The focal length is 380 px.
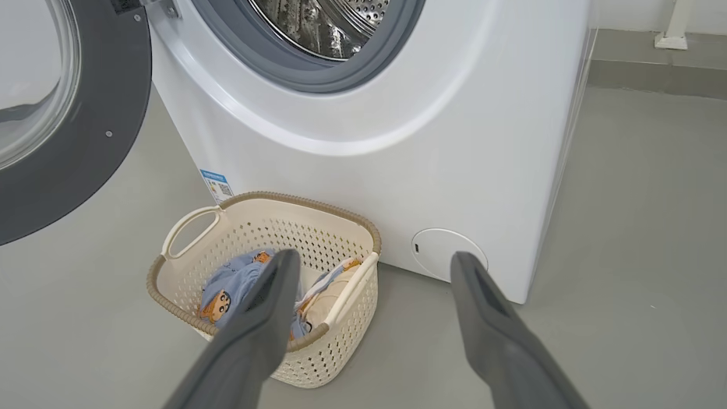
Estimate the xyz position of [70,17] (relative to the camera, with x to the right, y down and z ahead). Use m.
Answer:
(-0.323, -0.206, 0.408)

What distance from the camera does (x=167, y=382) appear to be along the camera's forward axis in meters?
0.534

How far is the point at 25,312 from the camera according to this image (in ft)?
2.213

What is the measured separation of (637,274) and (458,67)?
1.415ft

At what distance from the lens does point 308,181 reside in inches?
22.57

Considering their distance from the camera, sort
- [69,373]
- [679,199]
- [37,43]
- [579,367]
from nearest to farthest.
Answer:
[37,43] < [579,367] < [69,373] < [679,199]

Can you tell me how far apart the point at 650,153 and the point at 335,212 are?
2.146ft

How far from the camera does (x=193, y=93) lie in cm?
56.5

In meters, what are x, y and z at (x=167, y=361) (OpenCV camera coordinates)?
(-0.287, 0.230, 0.561)

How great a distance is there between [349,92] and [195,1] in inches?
8.99

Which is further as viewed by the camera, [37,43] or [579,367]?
[579,367]

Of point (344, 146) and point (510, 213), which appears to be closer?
point (510, 213)

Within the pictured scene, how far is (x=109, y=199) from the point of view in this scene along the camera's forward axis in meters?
0.911

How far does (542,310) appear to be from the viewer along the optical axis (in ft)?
1.756

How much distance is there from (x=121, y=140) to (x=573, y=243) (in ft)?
2.217

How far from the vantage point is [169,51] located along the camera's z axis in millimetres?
529

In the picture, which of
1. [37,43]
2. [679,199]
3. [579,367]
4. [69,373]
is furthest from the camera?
[679,199]

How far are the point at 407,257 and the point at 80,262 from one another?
0.654 m

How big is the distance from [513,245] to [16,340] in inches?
31.38

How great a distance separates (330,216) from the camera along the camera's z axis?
1.882 ft

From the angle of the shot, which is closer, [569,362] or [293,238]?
[569,362]

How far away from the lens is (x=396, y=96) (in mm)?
423

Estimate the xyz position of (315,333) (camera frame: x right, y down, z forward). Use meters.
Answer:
(-0.048, 0.129, 0.390)
